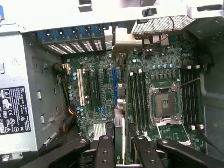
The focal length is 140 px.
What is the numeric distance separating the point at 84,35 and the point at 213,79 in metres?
0.283

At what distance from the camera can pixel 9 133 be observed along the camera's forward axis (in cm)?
18.8

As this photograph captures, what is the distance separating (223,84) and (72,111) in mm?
313

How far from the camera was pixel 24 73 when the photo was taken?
187 millimetres

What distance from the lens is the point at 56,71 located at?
0.267 m

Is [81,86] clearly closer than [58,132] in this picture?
No

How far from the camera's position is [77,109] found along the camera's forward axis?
0.327 metres

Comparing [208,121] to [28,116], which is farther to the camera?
[208,121]

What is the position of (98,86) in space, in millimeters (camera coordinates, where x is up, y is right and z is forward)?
(-1, -32, 330)

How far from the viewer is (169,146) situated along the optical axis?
93mm

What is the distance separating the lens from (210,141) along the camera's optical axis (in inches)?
12.47

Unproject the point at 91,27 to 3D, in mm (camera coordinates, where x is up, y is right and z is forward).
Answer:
(87, -31, 205)

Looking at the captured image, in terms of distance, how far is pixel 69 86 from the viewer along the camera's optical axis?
326 millimetres

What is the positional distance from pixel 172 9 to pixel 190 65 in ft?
0.574

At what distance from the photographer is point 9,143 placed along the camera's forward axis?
188 mm

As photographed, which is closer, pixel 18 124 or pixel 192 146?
pixel 18 124

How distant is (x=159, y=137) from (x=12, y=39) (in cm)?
35.2
